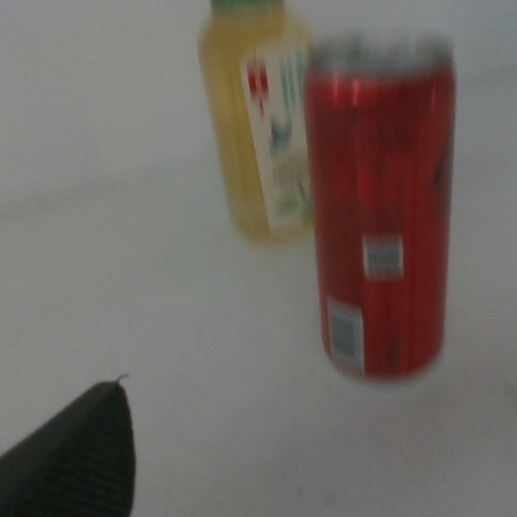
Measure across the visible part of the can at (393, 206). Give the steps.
Physical span ≈ 5.2 cm
Edge pixels: (315, 206), (450, 206)
Span in the image = 450 - 315 = 135 px
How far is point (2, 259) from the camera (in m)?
0.449
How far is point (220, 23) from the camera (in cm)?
36.0
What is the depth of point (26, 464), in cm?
8.7
